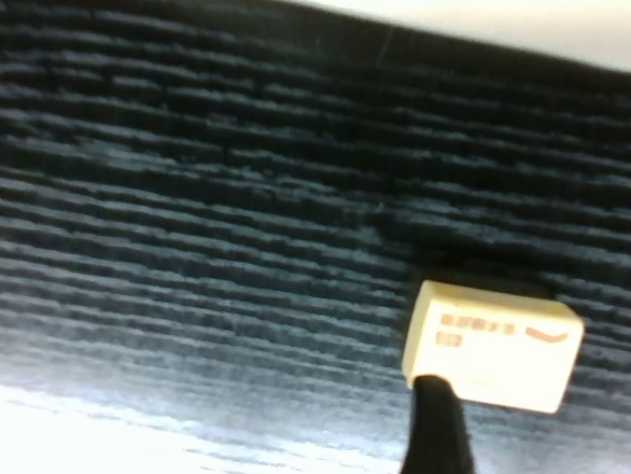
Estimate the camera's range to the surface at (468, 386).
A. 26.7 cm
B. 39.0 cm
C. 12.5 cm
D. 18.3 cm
C
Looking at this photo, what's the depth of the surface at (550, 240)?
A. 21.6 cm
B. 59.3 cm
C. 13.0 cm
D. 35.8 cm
C
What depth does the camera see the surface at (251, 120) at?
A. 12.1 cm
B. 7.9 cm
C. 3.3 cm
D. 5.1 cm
A
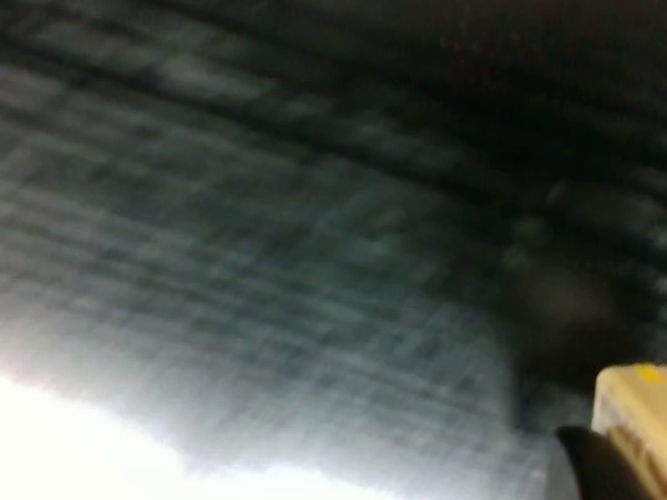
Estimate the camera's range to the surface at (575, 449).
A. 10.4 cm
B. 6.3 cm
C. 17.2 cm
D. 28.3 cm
A
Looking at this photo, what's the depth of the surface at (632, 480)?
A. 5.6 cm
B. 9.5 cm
B
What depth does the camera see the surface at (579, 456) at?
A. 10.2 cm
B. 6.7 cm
A
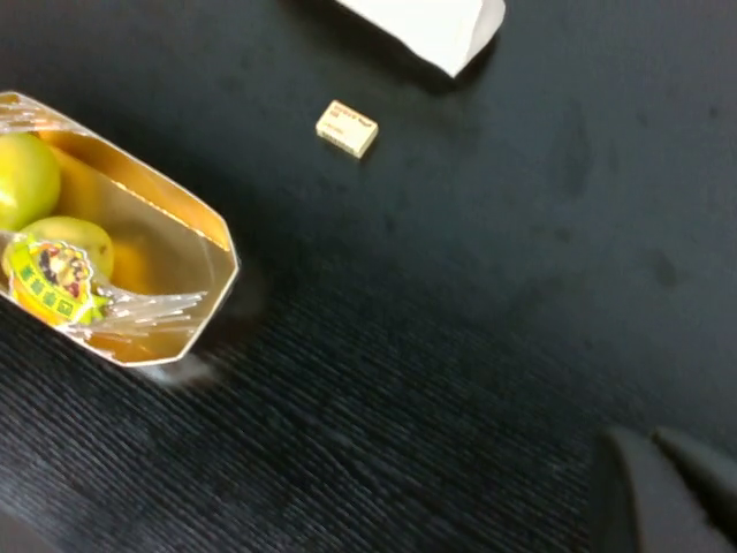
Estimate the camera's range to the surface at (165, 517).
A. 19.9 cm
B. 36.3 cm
B
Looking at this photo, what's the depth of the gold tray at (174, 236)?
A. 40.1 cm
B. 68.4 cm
A
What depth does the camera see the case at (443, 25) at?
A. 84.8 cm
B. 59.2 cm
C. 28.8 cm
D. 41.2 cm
D
